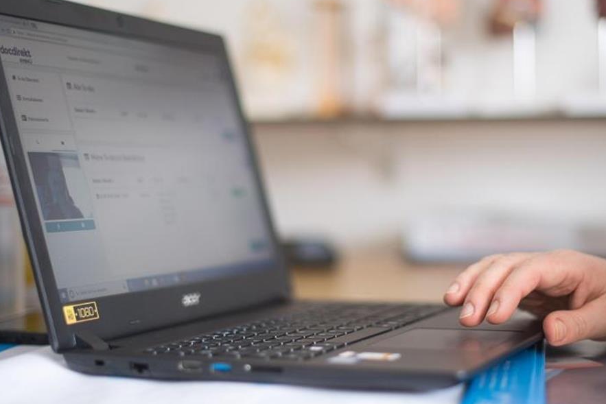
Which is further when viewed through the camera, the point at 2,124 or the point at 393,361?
the point at 2,124

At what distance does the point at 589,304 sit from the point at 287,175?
147cm

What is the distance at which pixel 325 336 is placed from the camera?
2.37 ft

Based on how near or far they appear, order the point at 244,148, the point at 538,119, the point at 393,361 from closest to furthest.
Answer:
the point at 393,361, the point at 244,148, the point at 538,119

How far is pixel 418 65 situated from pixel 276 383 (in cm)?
151

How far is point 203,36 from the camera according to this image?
105 centimetres

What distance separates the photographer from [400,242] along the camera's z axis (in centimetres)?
215

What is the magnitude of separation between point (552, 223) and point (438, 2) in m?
0.51

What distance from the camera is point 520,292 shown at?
2.30 feet

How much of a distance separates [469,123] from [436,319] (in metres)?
1.13

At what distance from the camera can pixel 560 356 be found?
0.73m

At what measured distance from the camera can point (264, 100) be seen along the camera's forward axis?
201cm

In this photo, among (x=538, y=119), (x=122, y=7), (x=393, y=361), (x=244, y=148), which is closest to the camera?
(x=393, y=361)

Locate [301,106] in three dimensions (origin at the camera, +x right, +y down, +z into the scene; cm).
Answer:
(0, -22, 209)

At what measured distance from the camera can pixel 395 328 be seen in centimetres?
80

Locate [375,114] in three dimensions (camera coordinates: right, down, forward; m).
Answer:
(0.16, -0.19, 1.97)

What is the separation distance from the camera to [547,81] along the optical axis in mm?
2041

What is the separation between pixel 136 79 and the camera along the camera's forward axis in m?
0.92

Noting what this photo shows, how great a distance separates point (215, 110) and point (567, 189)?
1216 millimetres

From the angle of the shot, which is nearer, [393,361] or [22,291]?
[393,361]

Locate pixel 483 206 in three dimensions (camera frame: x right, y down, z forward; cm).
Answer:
(41, 1, 209)

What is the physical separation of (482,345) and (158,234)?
346 millimetres

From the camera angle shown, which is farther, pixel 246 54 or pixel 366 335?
pixel 246 54
